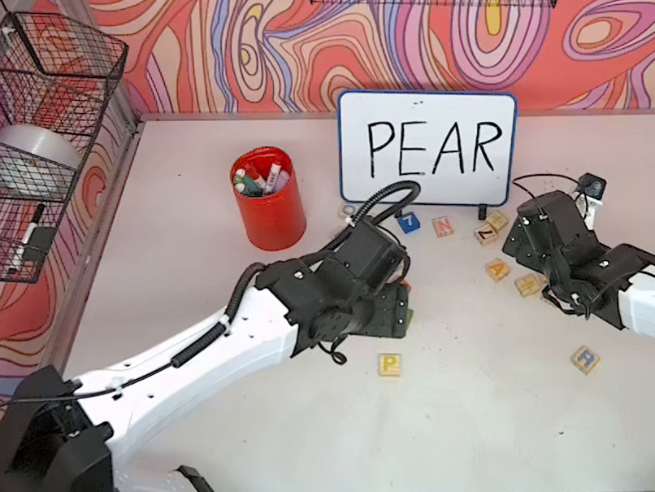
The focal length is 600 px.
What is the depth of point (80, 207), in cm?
107.9
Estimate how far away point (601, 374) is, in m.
0.894
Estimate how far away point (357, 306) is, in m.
0.650
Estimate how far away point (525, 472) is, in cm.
82.4
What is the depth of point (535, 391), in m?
0.883
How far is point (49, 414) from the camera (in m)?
0.421
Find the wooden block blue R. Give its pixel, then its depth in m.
(585, 359), 0.894 m
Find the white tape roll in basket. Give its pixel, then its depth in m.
(25, 159), 0.706 m
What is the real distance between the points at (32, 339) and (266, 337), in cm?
62.6
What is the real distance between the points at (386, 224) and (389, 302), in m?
0.095
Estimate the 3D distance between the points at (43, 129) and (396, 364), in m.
0.580
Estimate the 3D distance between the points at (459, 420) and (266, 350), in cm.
43.0
